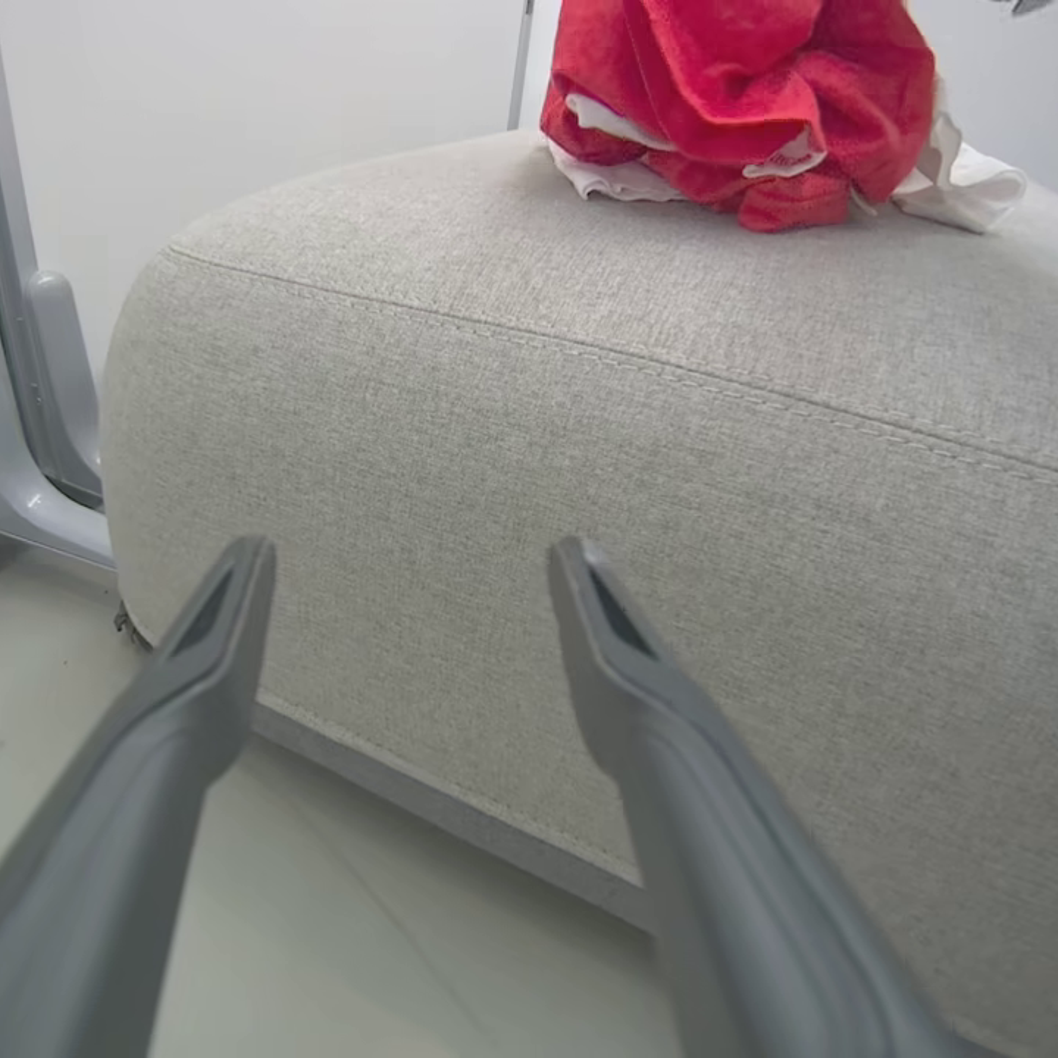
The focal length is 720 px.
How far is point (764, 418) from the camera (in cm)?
22.9
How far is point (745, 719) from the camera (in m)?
0.25
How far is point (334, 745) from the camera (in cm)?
38.8
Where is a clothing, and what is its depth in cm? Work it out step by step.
Position in the image: (744, 102)
Opposite edges: (541, 116), (933, 116)
Size in the image = 933 − 541 = 392 px
Physical size ≈ 15.1 cm
Distance from the camera = focal length × physical size ÷ size in the image = 720 × 15.1 ÷ 392 = 27.7 cm
